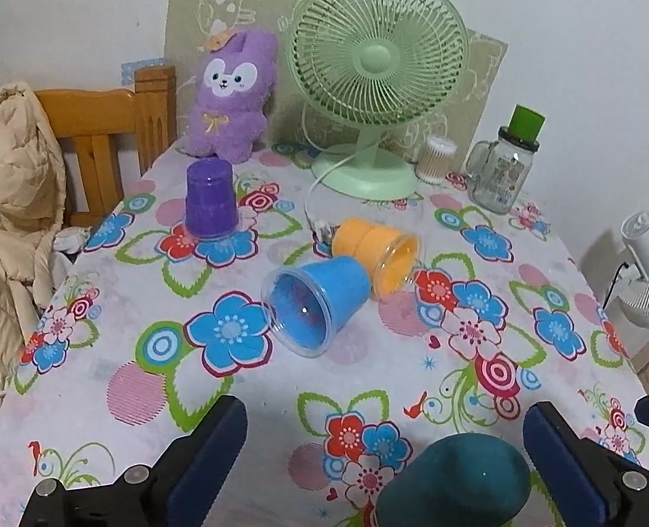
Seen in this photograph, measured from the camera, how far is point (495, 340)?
34.8 centimetres

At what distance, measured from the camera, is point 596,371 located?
1.066ft

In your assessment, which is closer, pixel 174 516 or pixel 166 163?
pixel 174 516

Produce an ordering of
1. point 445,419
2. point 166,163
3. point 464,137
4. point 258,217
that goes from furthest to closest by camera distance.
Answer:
point 464,137
point 166,163
point 258,217
point 445,419

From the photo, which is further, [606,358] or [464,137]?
[464,137]

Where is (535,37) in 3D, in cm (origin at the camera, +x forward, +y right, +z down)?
(48.2, 35.5, -42.5)

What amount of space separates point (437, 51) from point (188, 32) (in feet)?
1.419

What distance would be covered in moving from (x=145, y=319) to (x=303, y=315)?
0.507 feet

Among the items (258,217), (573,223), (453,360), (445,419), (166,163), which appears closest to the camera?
(445,419)

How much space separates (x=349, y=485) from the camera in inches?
8.90

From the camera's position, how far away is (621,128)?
1.837 feet

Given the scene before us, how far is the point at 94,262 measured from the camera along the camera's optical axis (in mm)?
364

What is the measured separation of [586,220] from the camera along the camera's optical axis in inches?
28.41

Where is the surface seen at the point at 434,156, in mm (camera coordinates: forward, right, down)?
(580, 181, -185)

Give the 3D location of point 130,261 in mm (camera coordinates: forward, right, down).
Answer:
(372, -221, -7)

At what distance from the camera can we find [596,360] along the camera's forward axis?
1.113ft

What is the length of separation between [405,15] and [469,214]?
0.329m

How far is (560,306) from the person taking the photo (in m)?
0.408

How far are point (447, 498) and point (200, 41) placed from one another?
2.274 ft

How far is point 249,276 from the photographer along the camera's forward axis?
0.378m

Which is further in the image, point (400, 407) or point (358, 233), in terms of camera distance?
point (358, 233)

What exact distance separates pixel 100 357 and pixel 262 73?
45.3 cm

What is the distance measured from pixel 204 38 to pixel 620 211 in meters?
1.007
